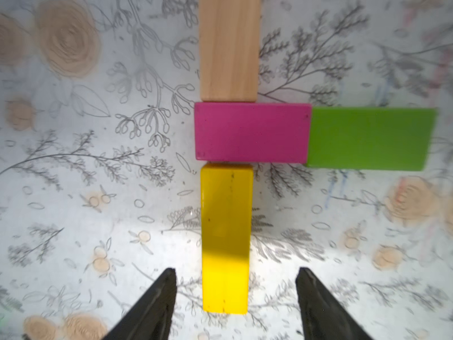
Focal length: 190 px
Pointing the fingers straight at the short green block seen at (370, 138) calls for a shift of 2.6 inches right and 2.3 inches up.
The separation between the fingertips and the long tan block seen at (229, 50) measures 4.1 inches.
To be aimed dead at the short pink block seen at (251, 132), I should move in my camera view up.
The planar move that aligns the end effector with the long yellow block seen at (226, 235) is 0.3 inches left and 0.2 inches up.
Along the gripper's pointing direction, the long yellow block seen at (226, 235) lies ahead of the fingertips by 0.9 inches.
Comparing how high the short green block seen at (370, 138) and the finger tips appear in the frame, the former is higher.
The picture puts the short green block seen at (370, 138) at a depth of 3.8 inches.
